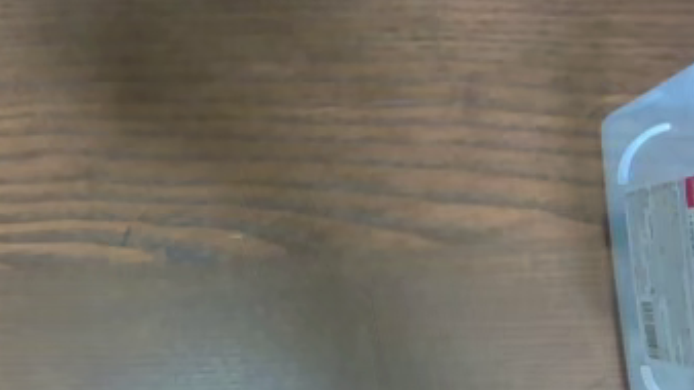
The range from the camera to pixel (473,325) is 33.7 centimeters.
Pixel (479,198) sits 34.7 centimeters from the camera.
The picture puts pixel (619,224) at a depth of 34.2 centimeters.
Measured from the camera, pixel (481,241) is 34.4 centimeters away.
The nearer to the camera, of pixel (35,83) and pixel (571,11), is pixel (35,83).
Looking through the camera, pixel (436,245) is about 34.0 centimeters away.
The vector from pixel (473,325) to pixel (619,224) has a length of 8.4 centimeters.
Between pixel (35,83) and pixel (436,245), the distance is 21.5 centimeters.
